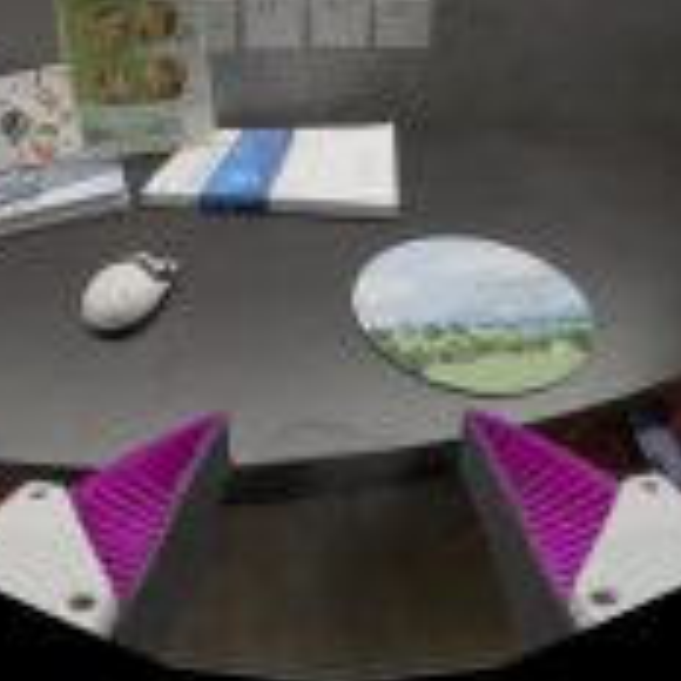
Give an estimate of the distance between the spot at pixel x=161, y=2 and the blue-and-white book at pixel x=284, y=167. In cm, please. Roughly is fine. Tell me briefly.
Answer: About 29cm.
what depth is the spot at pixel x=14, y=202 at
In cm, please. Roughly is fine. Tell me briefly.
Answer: About 55cm from the camera.
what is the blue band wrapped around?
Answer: the blue band is around the white stack of paper or booklet at the back of the desk.
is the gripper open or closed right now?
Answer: it's wide open
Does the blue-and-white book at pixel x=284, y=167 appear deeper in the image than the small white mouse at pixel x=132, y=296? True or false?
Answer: true
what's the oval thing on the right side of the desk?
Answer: a mouse pad with a landscape picture
